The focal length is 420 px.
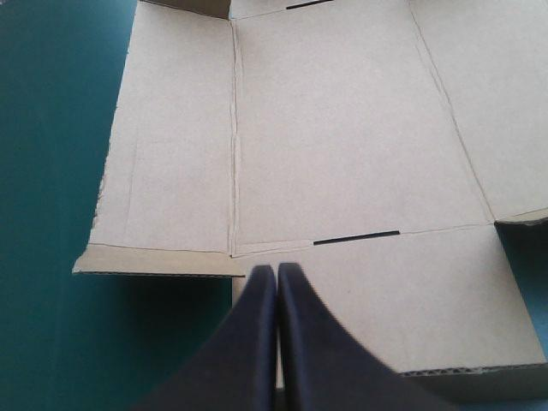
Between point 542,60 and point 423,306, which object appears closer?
point 423,306

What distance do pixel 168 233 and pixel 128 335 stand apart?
7.5 cm

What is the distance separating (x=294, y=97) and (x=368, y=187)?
0.118 meters

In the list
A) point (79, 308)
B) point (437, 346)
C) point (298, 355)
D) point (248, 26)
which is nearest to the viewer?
point (298, 355)

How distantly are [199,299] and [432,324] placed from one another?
0.154m

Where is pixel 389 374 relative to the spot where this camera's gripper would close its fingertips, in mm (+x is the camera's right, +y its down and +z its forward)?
(17, -2, -53)

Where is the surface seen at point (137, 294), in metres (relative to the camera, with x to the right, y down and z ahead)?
(-0.097, 0.080, 0.311)

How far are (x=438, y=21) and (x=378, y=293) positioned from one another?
0.877ft

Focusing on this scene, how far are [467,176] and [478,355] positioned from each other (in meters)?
0.123

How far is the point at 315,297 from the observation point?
0.096 meters

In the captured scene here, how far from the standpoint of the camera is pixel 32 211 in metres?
0.375

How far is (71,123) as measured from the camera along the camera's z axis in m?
0.427

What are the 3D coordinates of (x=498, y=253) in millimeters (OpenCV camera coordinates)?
(146, 44, 273)

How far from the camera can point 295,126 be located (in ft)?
1.199

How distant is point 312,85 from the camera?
15.25 inches

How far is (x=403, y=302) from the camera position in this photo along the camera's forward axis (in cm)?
26.8

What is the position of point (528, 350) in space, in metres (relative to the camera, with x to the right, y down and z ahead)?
(0.145, 0.094, 0.240)

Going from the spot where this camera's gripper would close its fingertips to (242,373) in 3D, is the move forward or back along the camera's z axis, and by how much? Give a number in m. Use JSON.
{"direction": "back", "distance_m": 0.052}

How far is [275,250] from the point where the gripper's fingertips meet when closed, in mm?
187

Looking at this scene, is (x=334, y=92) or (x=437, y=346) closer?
(x=437, y=346)

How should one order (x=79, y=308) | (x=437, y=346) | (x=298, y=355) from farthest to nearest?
1. (x=79, y=308)
2. (x=437, y=346)
3. (x=298, y=355)

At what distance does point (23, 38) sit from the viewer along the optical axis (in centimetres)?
53.7

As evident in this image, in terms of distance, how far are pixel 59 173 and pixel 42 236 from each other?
0.214 feet

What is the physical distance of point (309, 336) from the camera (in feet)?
0.261

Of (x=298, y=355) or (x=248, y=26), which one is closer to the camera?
(x=298, y=355)

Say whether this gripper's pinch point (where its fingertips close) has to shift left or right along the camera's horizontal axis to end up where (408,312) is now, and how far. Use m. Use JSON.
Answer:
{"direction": "right", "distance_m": 0.084}

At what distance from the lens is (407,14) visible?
41.1 centimetres
